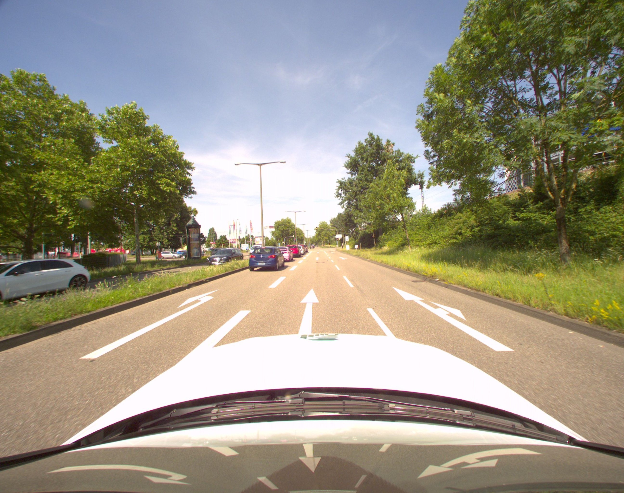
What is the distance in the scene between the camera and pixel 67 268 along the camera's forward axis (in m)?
9.49

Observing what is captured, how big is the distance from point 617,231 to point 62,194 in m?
27.7

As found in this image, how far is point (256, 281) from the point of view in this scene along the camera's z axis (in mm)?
9974

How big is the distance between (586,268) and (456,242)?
35.5ft

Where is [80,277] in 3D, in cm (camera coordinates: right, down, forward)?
(-1005, 137, 996)

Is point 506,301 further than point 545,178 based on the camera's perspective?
No

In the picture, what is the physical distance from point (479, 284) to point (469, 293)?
1.31ft

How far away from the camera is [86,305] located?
5059 millimetres

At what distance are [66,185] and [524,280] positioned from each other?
2370 centimetres

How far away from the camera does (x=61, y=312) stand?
15.1 feet

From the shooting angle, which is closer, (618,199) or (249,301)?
(249,301)

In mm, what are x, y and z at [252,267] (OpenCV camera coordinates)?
(-3760, 1327, 13842)

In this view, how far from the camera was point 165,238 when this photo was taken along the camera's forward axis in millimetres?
73179

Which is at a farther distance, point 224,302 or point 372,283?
point 372,283

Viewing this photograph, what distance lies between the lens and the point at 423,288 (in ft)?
25.9

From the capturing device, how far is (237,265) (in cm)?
1416

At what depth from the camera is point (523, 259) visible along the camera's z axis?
9021 mm

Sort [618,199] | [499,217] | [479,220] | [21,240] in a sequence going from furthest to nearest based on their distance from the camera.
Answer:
1. [21,240]
2. [479,220]
3. [499,217]
4. [618,199]

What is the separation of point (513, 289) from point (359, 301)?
365cm

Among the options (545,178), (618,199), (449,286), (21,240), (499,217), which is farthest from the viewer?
(21,240)

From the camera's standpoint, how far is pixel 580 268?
7346 millimetres

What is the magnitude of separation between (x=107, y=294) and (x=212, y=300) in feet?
8.19

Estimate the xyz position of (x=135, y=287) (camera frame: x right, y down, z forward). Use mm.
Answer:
(-5392, 1258, 6963)
